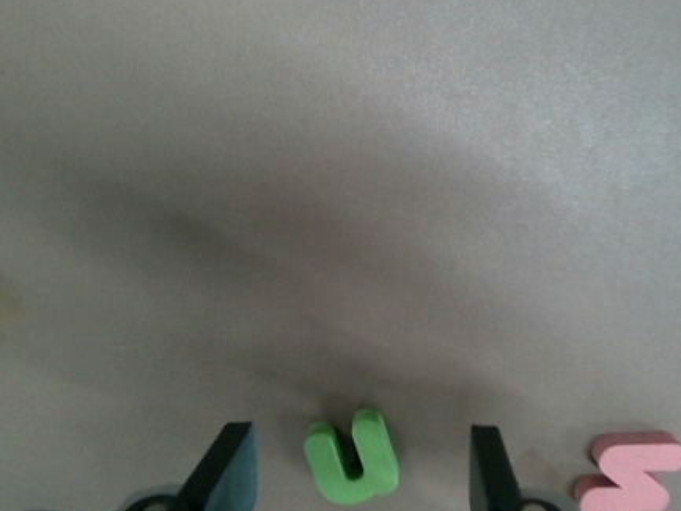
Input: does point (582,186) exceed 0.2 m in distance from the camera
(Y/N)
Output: N
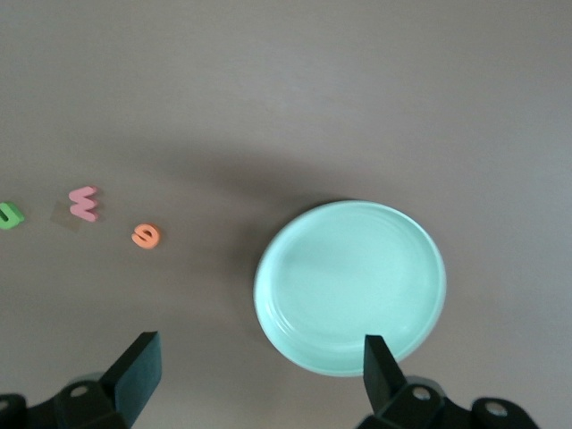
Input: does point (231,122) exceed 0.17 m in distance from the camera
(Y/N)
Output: Y
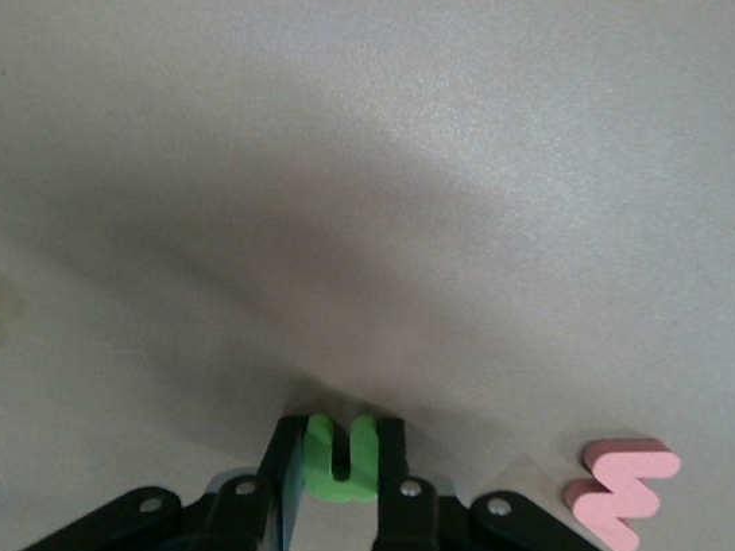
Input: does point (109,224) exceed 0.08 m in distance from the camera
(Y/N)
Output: Y
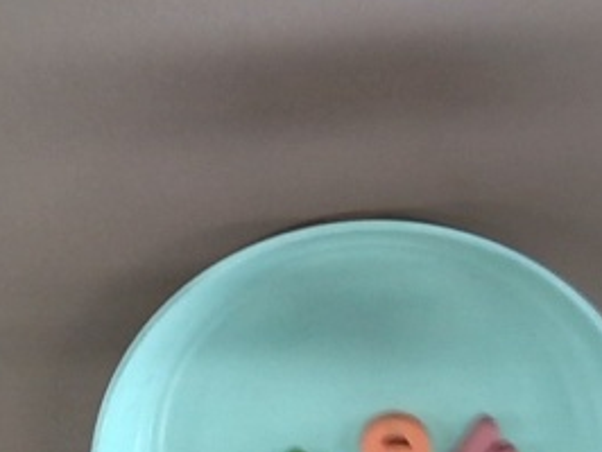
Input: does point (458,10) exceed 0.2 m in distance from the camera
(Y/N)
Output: Y
